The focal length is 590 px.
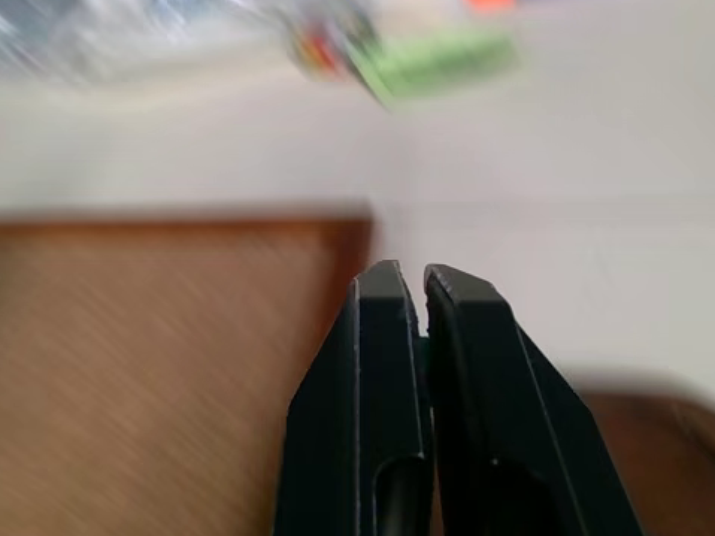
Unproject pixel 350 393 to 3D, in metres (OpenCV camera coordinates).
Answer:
(-0.001, 0.014, 0.068)

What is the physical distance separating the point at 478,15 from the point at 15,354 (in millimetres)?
341

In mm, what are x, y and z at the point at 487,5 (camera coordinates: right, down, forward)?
(89, -181, 404)

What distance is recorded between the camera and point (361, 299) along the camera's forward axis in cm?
8.2

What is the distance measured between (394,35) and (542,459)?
372mm

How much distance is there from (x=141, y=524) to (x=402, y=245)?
13.9 cm

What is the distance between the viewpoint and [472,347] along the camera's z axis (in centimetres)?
7.1

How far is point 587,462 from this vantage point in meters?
0.063

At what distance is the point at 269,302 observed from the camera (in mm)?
230

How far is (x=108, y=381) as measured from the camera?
0.208 m

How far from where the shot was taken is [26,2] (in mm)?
445

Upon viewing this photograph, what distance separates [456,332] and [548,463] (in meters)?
0.019

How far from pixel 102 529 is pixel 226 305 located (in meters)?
0.090

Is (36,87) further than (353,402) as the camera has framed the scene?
Yes

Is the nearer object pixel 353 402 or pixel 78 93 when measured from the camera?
pixel 353 402

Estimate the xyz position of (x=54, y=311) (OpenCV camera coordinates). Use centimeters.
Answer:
(-12.6, 1.8, 23.9)

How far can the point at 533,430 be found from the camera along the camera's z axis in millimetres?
64

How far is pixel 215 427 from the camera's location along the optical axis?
0.190 meters

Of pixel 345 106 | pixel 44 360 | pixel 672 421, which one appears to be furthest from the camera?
pixel 345 106

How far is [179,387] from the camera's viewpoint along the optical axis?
0.203m

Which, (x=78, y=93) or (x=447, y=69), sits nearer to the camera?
(x=447, y=69)

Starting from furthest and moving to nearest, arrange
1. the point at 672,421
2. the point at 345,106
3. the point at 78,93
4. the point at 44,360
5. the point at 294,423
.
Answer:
1. the point at 78,93
2. the point at 345,106
3. the point at 44,360
4. the point at 672,421
5. the point at 294,423
